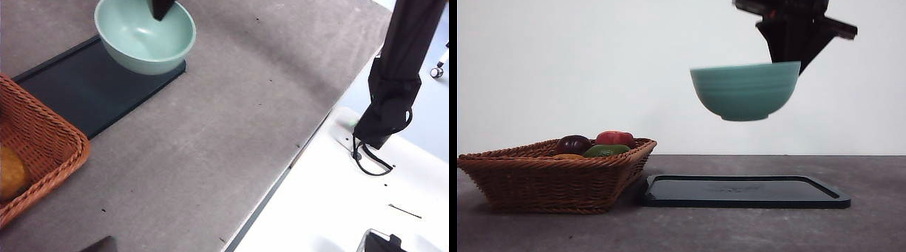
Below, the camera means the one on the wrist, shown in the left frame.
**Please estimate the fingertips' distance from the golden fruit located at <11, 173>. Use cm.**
Approx. 37.0 centimetres

